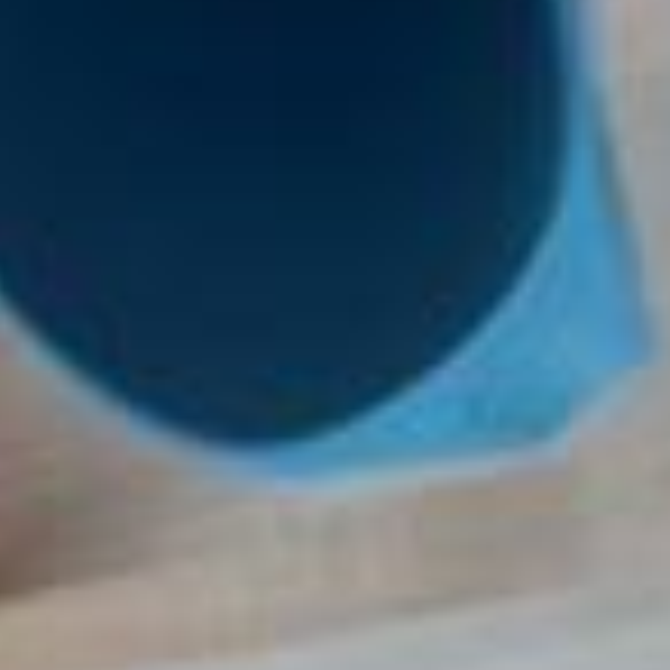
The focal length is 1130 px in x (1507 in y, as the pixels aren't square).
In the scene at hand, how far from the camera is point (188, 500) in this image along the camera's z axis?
0.996 ft

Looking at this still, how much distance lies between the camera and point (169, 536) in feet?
1.02

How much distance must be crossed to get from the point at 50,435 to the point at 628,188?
0.509 feet

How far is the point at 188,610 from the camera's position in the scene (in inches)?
12.83

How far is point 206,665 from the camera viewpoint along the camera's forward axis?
336 millimetres

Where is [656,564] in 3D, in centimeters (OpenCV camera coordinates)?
(8.3, 4.5, 28.8)

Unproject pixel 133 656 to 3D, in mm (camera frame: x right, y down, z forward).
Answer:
(-59, 71, 340)

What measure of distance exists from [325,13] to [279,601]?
14.8 cm

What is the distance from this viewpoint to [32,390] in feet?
0.96

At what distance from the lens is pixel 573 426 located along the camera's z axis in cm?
27.0

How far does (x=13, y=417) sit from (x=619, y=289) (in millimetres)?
197

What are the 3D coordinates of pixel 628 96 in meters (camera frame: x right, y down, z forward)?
(0.059, -0.036, 0.226)

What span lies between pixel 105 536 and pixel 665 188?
16.8 cm

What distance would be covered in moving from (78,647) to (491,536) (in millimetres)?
129

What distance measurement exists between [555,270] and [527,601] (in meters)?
0.18

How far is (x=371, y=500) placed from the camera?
293 millimetres

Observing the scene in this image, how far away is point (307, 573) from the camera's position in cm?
31.1

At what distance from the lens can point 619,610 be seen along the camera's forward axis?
11.76 inches
